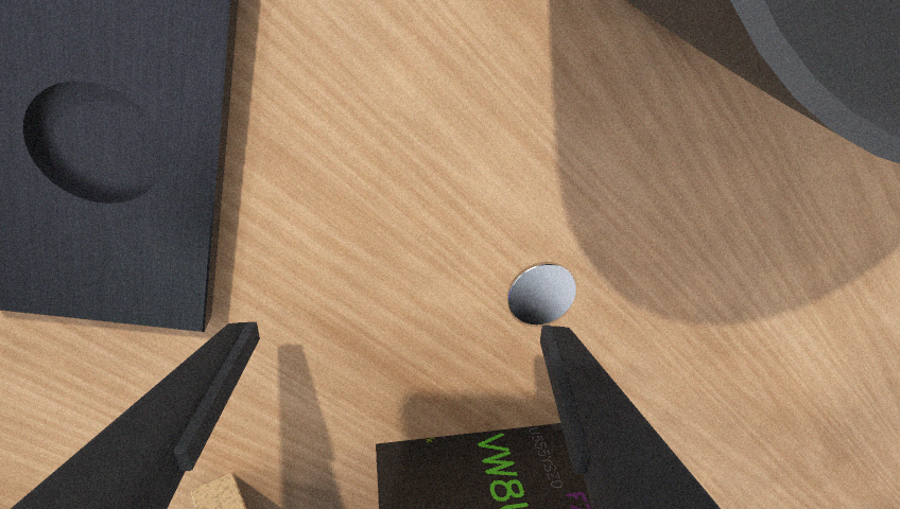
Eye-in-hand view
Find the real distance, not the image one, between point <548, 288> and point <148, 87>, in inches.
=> 4.6 in
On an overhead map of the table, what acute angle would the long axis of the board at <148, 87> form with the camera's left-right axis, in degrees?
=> 75 degrees
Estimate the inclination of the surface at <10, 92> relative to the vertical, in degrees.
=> 90 degrees
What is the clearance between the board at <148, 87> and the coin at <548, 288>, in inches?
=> 3.3 in
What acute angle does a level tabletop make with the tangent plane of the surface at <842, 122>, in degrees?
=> 0 degrees
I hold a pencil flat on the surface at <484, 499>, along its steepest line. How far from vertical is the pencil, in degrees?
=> 0 degrees
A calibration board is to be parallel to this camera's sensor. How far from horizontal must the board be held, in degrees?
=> 29 degrees
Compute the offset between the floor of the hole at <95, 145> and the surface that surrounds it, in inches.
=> 0.2 in
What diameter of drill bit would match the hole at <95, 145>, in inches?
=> 1.1 in
